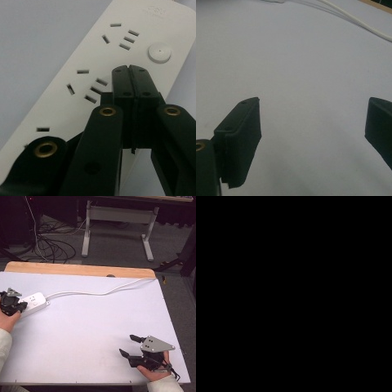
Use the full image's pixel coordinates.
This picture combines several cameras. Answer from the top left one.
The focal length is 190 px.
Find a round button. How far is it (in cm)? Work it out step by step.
Location: (159, 53)
Endpoints: (148, 53), (171, 53)
Size in the image = 171 - 148 = 23 px
Real size ≈ 1.4 cm
Distance = focal length × real size / size in the image = 190 × 1.4 / 23 = 11.6 cm
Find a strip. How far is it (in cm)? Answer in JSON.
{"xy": [74, 78], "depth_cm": 11.8}
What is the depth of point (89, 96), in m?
0.113
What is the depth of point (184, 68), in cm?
15.5
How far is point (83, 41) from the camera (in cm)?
12.9
